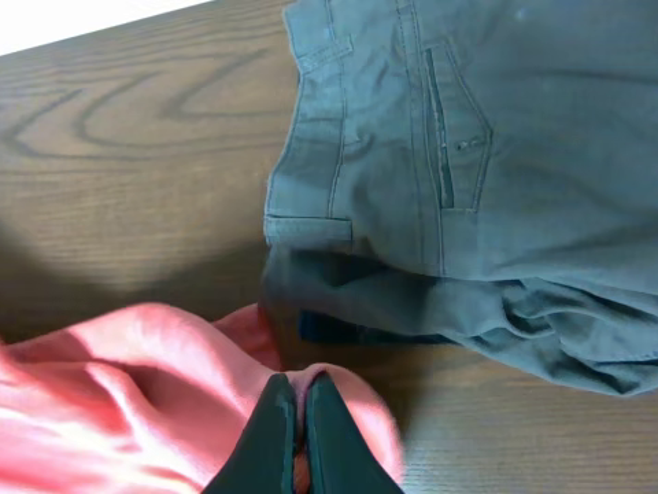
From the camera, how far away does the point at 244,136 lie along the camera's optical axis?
383 mm

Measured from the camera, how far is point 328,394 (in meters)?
0.081

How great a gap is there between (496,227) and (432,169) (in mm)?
57

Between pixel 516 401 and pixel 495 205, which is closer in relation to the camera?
pixel 495 205

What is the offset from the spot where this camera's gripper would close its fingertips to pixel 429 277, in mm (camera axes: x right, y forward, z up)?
(58, 139, 19)

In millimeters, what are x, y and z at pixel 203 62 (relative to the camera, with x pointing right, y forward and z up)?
(-117, 404, 171)

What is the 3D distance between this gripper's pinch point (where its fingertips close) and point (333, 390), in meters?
0.017

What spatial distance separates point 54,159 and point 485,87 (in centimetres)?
40.5

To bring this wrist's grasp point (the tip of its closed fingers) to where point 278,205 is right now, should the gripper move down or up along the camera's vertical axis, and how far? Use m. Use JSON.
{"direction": "up", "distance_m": 0.057}

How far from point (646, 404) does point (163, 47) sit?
0.478 meters

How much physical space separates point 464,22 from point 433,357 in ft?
0.719

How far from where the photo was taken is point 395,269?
0.798 ft

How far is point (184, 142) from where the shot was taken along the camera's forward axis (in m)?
0.397

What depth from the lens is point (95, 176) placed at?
0.415 metres

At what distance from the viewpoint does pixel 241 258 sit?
0.367 meters

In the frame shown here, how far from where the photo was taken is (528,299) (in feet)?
0.735

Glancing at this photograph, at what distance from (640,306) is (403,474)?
0.194 meters

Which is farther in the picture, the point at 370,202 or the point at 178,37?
the point at 178,37

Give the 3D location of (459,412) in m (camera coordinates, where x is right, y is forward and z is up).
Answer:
(0.090, 0.313, -0.114)

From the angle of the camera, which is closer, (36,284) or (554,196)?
(554,196)

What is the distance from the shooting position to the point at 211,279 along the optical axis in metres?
0.371

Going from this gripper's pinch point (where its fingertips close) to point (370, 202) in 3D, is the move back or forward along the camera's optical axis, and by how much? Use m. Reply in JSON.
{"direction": "forward", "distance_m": 0.144}

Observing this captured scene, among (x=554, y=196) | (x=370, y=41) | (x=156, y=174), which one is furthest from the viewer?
(x=156, y=174)

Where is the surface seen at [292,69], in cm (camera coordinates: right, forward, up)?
(-3.2, 38.0, 15.3)

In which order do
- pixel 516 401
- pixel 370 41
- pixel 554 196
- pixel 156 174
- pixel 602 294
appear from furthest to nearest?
1. pixel 156 174
2. pixel 516 401
3. pixel 370 41
4. pixel 554 196
5. pixel 602 294

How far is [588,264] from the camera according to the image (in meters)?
0.206

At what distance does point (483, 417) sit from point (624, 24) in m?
0.245
